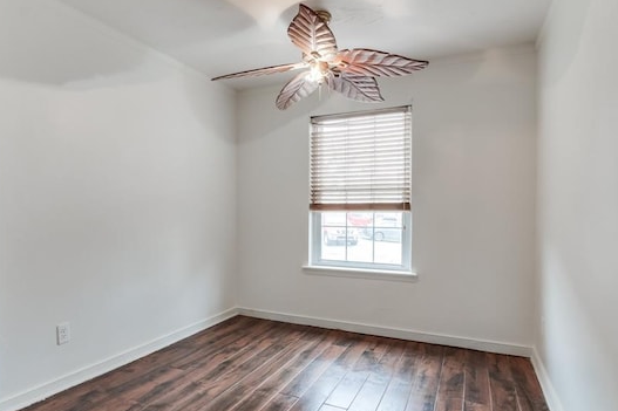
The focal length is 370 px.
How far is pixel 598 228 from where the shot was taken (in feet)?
4.77

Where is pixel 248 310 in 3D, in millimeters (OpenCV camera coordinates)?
(-669, 1162, 3973)

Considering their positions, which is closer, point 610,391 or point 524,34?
point 610,391

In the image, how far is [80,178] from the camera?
2.47m

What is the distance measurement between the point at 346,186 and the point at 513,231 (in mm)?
1473

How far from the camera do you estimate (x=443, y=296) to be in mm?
3124

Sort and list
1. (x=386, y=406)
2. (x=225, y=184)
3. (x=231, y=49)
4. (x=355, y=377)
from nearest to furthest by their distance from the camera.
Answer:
1. (x=386, y=406)
2. (x=355, y=377)
3. (x=231, y=49)
4. (x=225, y=184)

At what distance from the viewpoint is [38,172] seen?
7.31 feet

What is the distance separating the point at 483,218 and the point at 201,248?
2559 mm

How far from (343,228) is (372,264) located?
45cm

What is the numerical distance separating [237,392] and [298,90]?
209 centimetres

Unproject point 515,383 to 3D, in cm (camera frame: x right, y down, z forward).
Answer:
(139, 120, 241)

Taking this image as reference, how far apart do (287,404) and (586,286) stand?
1.69 metres

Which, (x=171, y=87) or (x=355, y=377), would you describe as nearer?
(x=355, y=377)

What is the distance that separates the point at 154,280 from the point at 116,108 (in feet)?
4.52

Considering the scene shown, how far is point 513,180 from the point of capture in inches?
115

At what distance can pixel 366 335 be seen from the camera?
337 centimetres

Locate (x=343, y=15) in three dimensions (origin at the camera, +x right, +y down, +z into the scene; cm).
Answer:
(23, -126, 248)

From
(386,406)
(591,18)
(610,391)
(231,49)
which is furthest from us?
(231,49)

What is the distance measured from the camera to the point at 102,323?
8.49 ft

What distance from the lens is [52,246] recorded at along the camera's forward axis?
2.29 metres

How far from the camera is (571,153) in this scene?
6.10ft

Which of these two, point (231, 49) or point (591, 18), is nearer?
point (591, 18)
